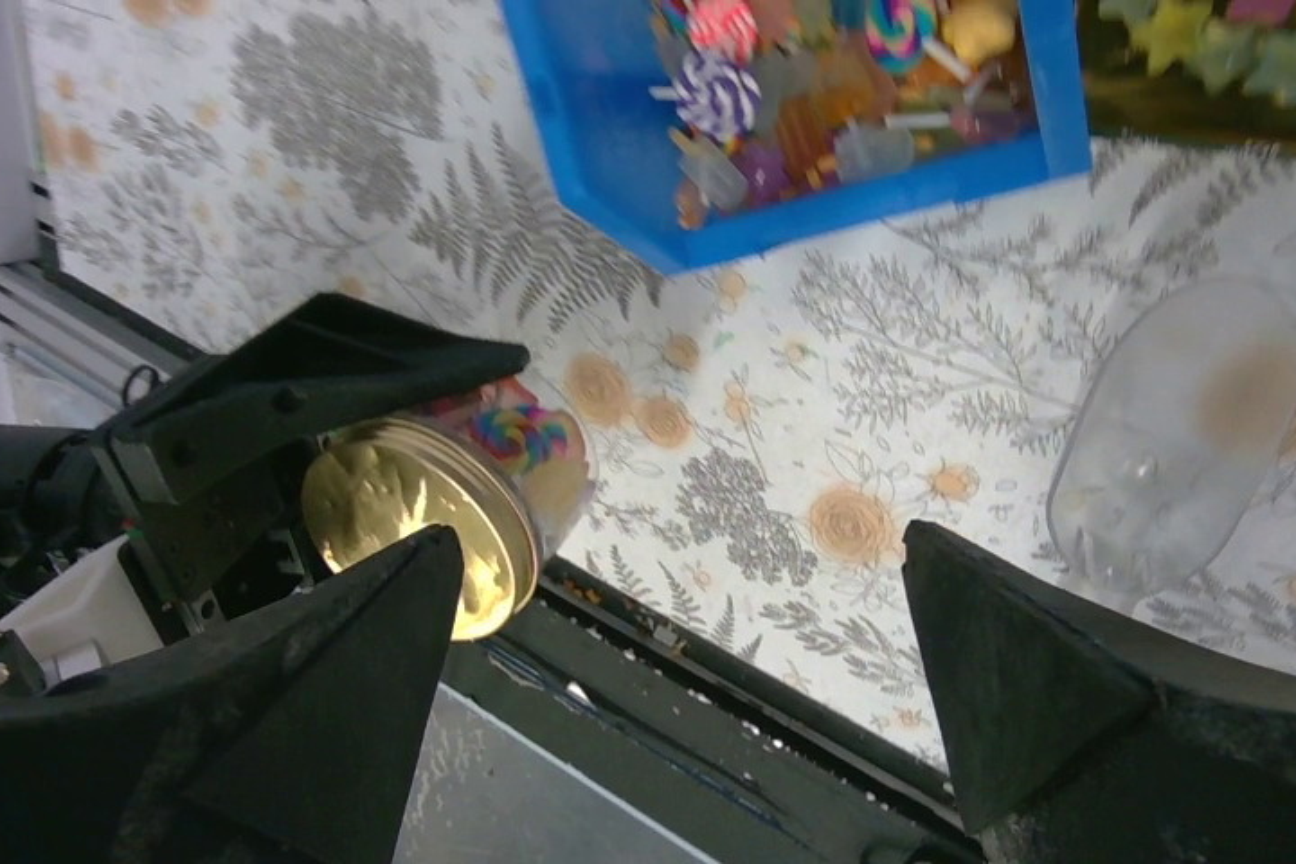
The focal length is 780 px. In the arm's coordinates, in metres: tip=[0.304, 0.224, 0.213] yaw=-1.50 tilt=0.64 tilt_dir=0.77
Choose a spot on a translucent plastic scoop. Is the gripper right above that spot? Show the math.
Translucent plastic scoop: at (1194, 396)
Going straight down, the gripper lands at: (906, 303)
Error right in the picture ≈ 0.111 m
Error up in the picture ≈ -0.025 m
Picture right, in the arm's axes = (cos(yaw), sin(yaw)) = (cos(-1.50), sin(-1.50)) = (0.071, -0.997)
Picture up, in the arm's axes = (-sin(yaw), cos(yaw)) = (0.997, 0.071)
Move = error right · picture right + error up · picture up = 0.111 · (0.071, -0.997) + (-0.025) · (0.997, 0.071) = (-0.017, -0.112) m
New position = tip + move = (0.304, 0.224) + (-0.017, -0.112) = (0.287, 0.112) m
Distance to move = √((-0.017)² + (-0.112)²) = 0.113 m
Lined up (within 0.02 m)? 0.113 ≥ 0.02, so no
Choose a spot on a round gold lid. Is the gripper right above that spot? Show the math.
Round gold lid: at (398, 481)
Going straight down, the gripper lands at: (906, 303)
Error right in the picture ≈ -0.117 m
Error up in the picture ≈ -0.030 m
Picture right, in the arm's axes = (cos(yaw), sin(yaw)) = (cos(-1.50), sin(-1.50)) = (0.071, -0.997)
Picture up, in the arm's axes = (-sin(yaw), cos(yaw)) = (0.997, 0.071)
Move = error right · picture right + error up · picture up = -0.117 · (0.071, -0.997) + (-0.030) · (0.997, 0.071) = (-0.038, 0.115) m
New position = tip + move = (0.304, 0.224) + (-0.038, 0.115) = (0.266, 0.339) m
Distance to move = √((-0.038)² + 0.115²) = 0.121 m
Lined up (within 0.02 m)? 0.121 ≥ 0.02, so no
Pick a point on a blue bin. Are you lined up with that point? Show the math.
Blue bin: at (584, 40)
Going straight down, the gripper lands at: (906, 303)
Error right in the picture ≈ -0.094 m
Error up in the picture ≈ 0.097 m
Picture right, in the arm's axes = (cos(yaw), sin(yaw)) = (cos(-1.50), sin(-1.50)) = (0.071, -0.997)
Picture up, in the arm's axes = (-sin(yaw), cos(yaw)) = (0.997, 0.071)
Move = error right · picture right + error up · picture up = -0.094 · (0.071, -0.997) + 0.097 · (0.997, 0.071) = (0.090, 0.101) m
New position = tip + move = (0.304, 0.224) + (0.090, 0.101) = (0.394, 0.325) m
Distance to move = √(0.090² + 0.101²) = 0.135 m
Lined up (within 0.02 m)? 0.135 ≥ 0.02, so no
